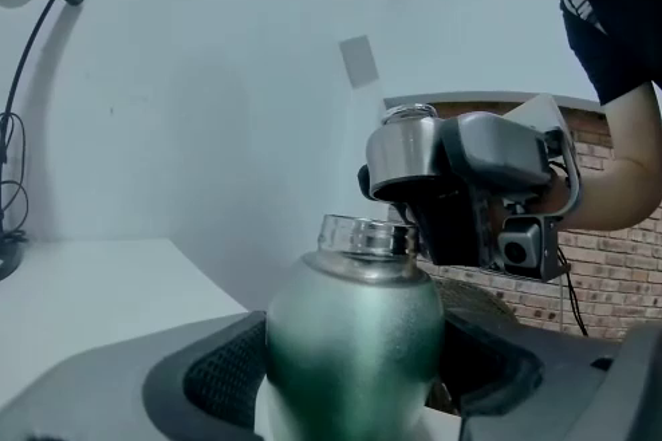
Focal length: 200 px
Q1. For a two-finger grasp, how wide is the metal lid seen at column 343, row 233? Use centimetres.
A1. My estimate is 1.3 cm.

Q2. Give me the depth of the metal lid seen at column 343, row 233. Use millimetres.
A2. Approximately 75 mm.

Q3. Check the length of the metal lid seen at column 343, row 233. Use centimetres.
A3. 3.9 cm end to end.

